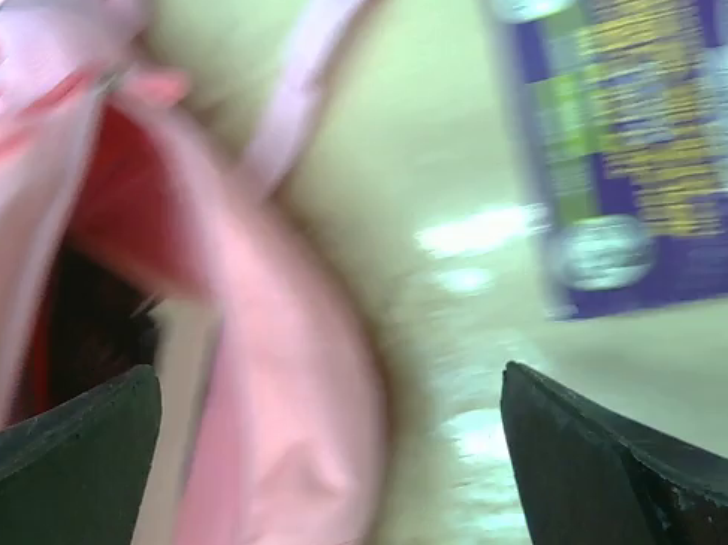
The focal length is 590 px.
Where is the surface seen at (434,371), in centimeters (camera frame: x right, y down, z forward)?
(3.0, 4.3, 25.6)

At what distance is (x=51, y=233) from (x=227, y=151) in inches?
5.18

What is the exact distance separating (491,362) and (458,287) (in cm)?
3.3

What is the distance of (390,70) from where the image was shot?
0.861 ft

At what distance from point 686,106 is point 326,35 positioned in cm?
15.6

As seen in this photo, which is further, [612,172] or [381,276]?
[381,276]

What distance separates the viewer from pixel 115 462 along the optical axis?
0.373ft

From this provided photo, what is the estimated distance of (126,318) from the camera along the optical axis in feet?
0.90

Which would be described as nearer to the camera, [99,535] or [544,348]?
[99,535]

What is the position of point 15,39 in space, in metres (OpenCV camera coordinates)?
(-0.166, -0.111, 0.276)

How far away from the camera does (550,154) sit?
0.657 feet

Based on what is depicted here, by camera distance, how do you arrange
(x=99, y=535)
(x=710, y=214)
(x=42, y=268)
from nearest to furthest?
(x=99, y=535), (x=710, y=214), (x=42, y=268)

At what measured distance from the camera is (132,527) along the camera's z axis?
12.3 cm

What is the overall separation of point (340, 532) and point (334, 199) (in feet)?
0.49

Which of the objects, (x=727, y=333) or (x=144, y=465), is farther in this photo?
(x=727, y=333)

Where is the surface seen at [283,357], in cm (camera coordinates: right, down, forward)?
(-3.2, 3.4, 22.9)

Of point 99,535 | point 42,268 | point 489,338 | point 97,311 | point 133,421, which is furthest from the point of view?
point 97,311

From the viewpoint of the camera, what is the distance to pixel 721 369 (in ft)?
0.63

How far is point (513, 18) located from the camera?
8.18 inches

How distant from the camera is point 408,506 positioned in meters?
0.27

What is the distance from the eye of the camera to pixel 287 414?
22.7 cm

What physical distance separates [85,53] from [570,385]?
25.5cm

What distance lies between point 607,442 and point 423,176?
176 millimetres
